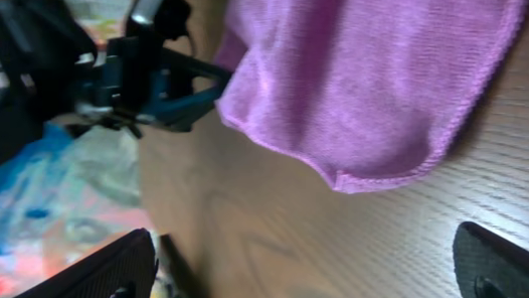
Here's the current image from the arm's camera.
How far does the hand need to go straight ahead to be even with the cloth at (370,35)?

11.0 cm

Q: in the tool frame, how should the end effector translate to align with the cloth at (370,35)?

right: 3.9 cm, up: 4.5 cm

